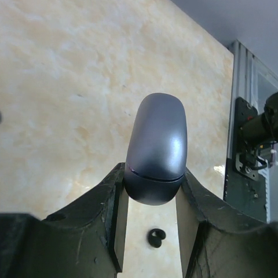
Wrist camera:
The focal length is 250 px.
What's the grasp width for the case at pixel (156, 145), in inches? 1.0 inches wide.
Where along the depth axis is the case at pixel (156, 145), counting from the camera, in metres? 0.105 metres.
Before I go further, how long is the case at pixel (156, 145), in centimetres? Best guess, 5.4 centimetres.
